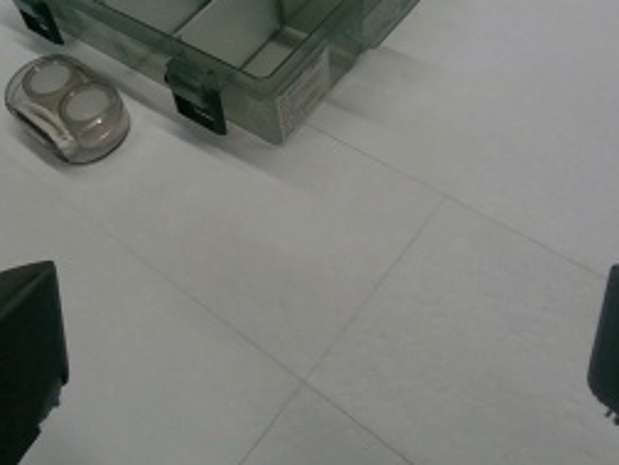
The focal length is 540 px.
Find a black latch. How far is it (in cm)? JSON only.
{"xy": [195, 92], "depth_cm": 22.0}
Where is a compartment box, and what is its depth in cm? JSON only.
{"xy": [246, 30], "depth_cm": 24.8}
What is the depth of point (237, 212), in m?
0.223
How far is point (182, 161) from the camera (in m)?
0.239
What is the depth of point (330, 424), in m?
0.179
